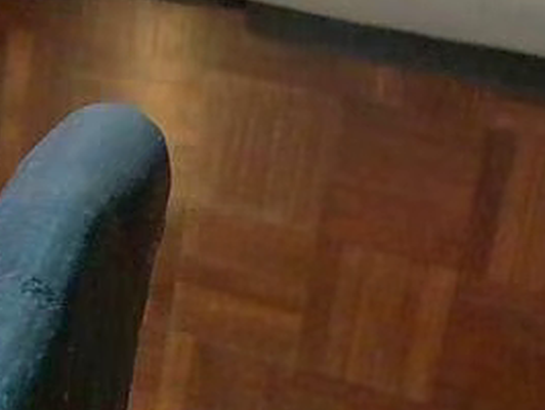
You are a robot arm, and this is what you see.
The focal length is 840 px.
What's the z-distance of point (13,128) from the camera?
[A] 1783 mm [B] 825 mm
[B] 825 mm

Report the depth value at point (78,277).
[A] 69 mm [B] 162 mm [C] 106 mm
[A] 69 mm

How far off is point (187,54) from whoever took this picture?
[A] 735 mm [B] 1082 mm
[A] 735 mm

Determine whether point (177,370) is positioned farther from the camera than point (228,78).
[A] No [B] Yes
[B] Yes

How far is point (492,136) from point (228,78)?
[A] 468 mm [B] 930 mm [C] 235 mm [D] 118 mm
[C] 235 mm

Let me know the depth of point (492,136).
[A] 238 mm [B] 675 mm [C] 337 mm [D] 477 mm
[B] 675 mm

Report the depth value at point (130,56).
[A] 1415 mm [B] 755 mm
[B] 755 mm

Point (187,54) and point (177,370): distance?
[A] 317 mm [B] 654 mm
[A] 317 mm

